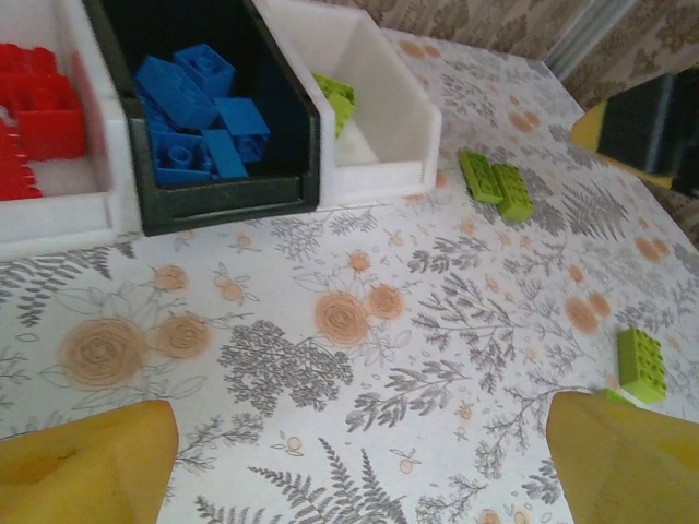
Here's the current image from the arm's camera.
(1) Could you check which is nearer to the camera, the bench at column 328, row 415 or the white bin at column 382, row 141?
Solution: The bench.
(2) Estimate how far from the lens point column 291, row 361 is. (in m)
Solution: 0.270 meters.
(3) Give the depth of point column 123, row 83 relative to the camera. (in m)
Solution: 0.231 meters.
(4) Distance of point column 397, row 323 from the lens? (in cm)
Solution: 32.0 centimeters.
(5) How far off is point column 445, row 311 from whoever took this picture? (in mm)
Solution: 346 millimeters.
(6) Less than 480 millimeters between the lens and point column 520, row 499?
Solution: Yes.
